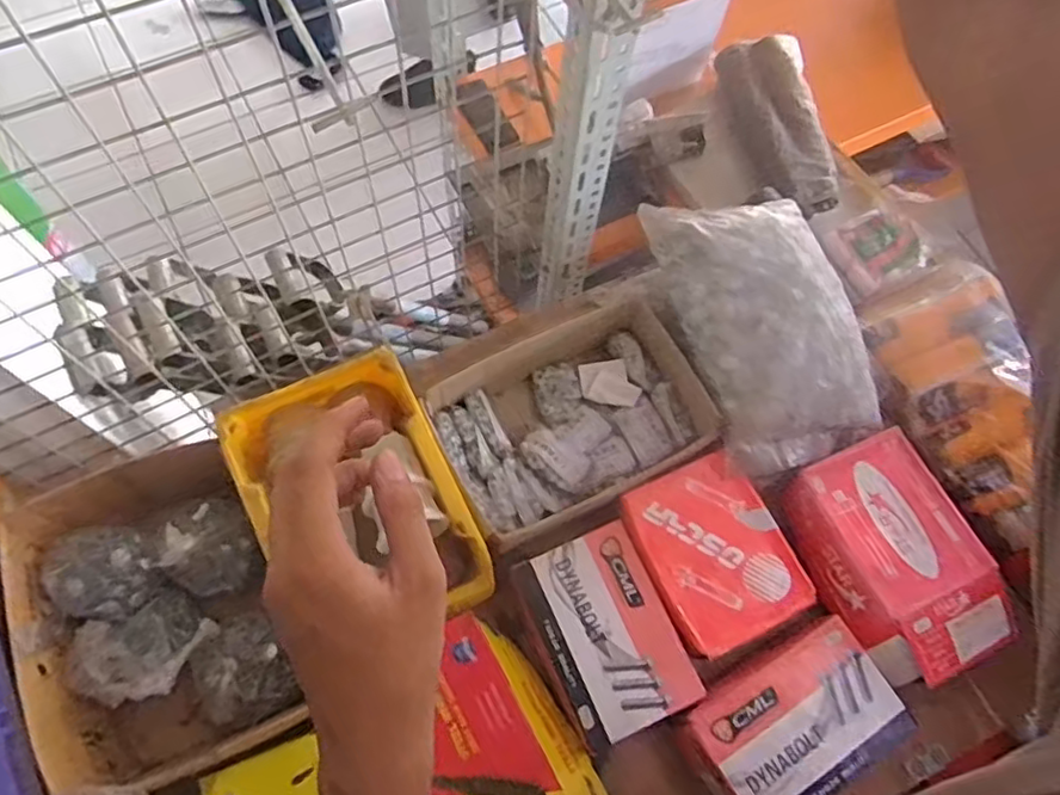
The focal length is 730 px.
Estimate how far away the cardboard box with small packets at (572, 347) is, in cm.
85.3
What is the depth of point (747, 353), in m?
0.816
